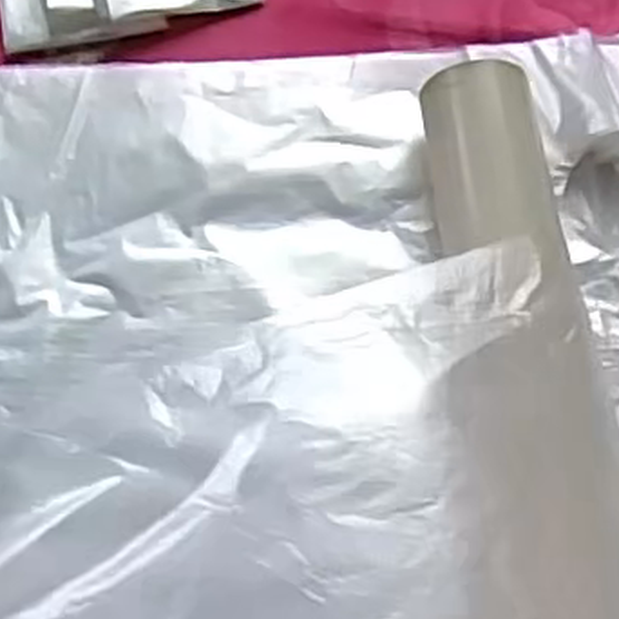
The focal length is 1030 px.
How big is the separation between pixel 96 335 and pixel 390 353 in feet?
0.35

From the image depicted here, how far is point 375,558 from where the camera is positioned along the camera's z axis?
25.9 cm

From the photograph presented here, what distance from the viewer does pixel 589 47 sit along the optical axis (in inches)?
14.83

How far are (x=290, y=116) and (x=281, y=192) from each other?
0.03m

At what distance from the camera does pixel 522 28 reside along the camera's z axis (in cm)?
40.4

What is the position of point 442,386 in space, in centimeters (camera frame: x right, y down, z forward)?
(3.7, 2.1, 28.5)

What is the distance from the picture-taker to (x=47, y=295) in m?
0.35

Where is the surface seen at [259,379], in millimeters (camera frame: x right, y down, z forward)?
(-14, 19, 283)

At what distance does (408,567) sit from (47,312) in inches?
6.15

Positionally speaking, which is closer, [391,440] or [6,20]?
[391,440]

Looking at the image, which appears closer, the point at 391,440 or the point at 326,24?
the point at 391,440

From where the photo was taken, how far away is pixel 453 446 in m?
0.28

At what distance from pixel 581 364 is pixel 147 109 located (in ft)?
0.59

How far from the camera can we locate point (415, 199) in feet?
1.21

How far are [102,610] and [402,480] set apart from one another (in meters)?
0.08

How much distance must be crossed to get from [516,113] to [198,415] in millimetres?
156

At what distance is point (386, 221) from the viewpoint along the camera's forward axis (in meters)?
0.37

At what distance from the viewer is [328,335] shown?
29.3 cm

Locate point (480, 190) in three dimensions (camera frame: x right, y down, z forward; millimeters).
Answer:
(57, -40, 339)

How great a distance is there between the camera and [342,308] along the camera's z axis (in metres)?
0.30
